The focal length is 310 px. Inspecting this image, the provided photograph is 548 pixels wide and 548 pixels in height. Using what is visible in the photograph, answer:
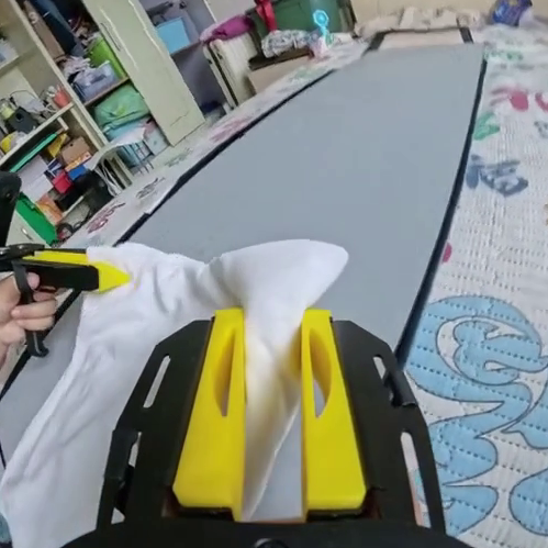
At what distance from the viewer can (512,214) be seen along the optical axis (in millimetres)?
332

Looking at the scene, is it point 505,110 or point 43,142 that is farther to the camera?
point 43,142

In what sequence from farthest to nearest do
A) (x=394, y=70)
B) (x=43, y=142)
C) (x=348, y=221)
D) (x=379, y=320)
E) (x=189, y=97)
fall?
(x=189, y=97) > (x=43, y=142) > (x=394, y=70) > (x=348, y=221) > (x=379, y=320)

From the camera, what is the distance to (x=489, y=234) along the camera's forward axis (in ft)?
1.072

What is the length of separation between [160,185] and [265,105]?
608 mm

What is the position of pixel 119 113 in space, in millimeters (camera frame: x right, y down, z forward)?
(-1649, -1783, 2931)

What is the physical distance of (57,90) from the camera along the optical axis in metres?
2.392

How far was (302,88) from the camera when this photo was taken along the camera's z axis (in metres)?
1.182

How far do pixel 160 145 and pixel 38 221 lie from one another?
5.261ft

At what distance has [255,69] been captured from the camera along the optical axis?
2.438 metres

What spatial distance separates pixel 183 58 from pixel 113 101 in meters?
1.092

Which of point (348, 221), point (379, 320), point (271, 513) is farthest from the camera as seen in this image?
point (348, 221)

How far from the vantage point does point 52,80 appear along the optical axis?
2350 mm

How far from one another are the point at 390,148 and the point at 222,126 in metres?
0.934

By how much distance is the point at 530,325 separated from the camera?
0.775 feet

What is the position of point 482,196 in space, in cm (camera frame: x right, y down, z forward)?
(28.8, -11.8, 37.3)

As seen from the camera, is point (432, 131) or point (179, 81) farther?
point (179, 81)

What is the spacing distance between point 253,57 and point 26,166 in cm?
249.6

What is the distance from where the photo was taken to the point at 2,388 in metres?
0.515

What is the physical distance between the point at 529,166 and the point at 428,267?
282mm

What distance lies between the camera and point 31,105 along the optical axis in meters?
2.450

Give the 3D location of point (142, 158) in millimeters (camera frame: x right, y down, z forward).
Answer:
(-1491, -1354, 3289)

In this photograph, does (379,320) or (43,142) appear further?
(43,142)
